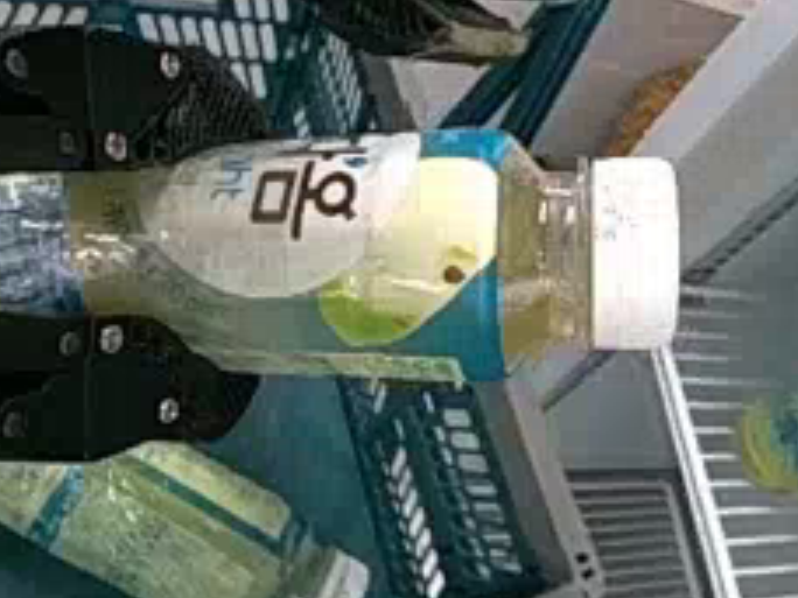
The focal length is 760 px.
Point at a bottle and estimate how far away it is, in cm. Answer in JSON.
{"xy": [379, 257], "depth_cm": 14.2}
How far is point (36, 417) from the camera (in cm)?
12.6
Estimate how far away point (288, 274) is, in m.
0.146
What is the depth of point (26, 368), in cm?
12.0
